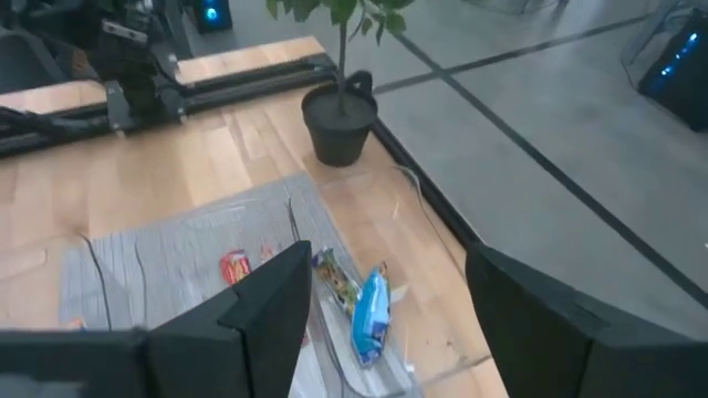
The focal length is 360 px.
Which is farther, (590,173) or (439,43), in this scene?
(439,43)

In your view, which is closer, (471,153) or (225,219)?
(225,219)

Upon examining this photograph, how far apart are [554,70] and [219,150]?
2560mm

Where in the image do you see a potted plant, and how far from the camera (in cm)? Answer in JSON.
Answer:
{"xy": [340, 122], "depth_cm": 56.3}

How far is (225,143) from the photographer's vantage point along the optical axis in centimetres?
63.8

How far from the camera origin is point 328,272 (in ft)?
1.533

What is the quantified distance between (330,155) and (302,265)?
507 mm

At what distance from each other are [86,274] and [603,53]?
10.765 ft

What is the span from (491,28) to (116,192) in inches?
116.97

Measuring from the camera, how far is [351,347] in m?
0.431

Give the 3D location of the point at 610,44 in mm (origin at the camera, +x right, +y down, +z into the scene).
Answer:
(1955, -1154, 2704)

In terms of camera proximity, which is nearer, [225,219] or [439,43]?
[225,219]

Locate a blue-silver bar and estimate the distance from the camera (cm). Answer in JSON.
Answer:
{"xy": [371, 315], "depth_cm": 42.2}

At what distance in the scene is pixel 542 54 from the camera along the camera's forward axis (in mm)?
2570

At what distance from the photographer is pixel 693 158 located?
1.950 metres

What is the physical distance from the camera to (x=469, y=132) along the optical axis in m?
1.986

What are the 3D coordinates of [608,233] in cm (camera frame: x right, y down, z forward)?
(115.1, 16.9, 160.2)

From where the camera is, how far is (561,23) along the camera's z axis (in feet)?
9.523

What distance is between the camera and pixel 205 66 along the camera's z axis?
76.2 cm
